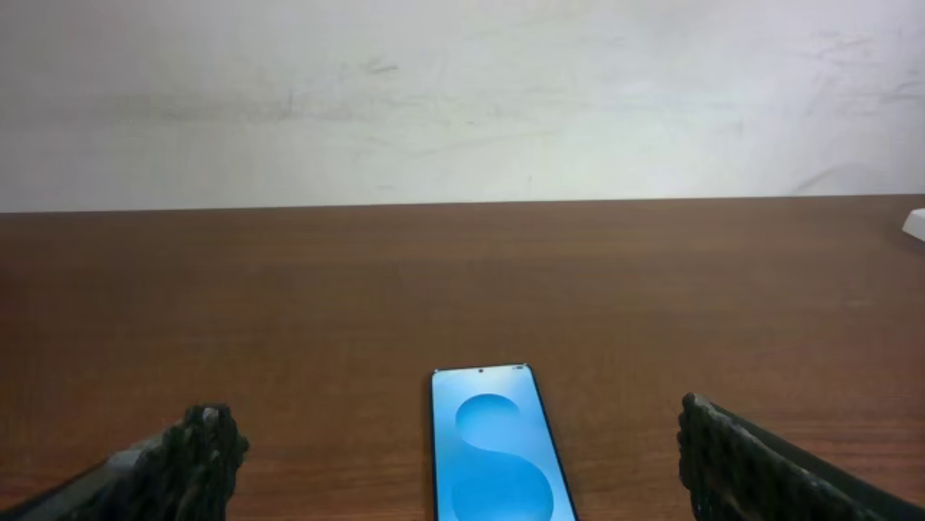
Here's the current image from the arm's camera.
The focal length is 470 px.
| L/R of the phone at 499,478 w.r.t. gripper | right |
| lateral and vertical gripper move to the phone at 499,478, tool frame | right 2 centimeters, down 16 centimeters |
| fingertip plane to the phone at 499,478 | 12 centimeters |
